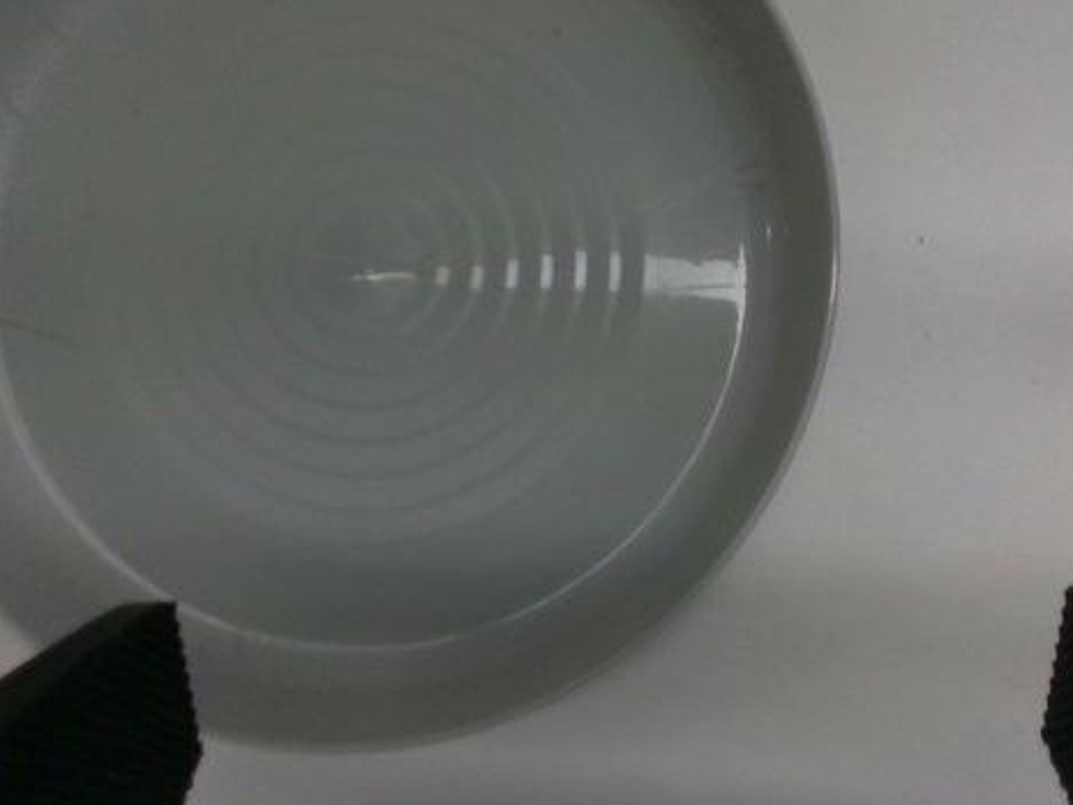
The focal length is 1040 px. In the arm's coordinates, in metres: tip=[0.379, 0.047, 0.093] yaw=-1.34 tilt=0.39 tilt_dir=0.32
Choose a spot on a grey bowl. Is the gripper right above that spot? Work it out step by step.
Grey bowl: at (349, 342)
Going straight down, the gripper lands at: (639, 564)
Gap right in the picture ≈ -0.059 m
Gap up in the picture ≈ 0.044 m
Picture right, in the arm's axes = (cos(yaw), sin(yaw)) = (cos(-1.34), sin(-1.34)) = (0.229, -0.973)
Picture up, in the arm's axes = (-sin(yaw), cos(yaw)) = (0.973, 0.229)
Move = gap right * picture right + gap up * picture up = -0.059 * (0.229, -0.973) + 0.044 * (0.973, 0.229) = (0.029, 0.067) m
New position = tip + move = (0.379, 0.047) + (0.029, 0.067) = (0.408, 0.114) m
Length of the move = sqrt(0.029^2 + 0.067^2) = 0.073 m
Lined up (within 0.02 m)? 0.073 >= 0.02, so no
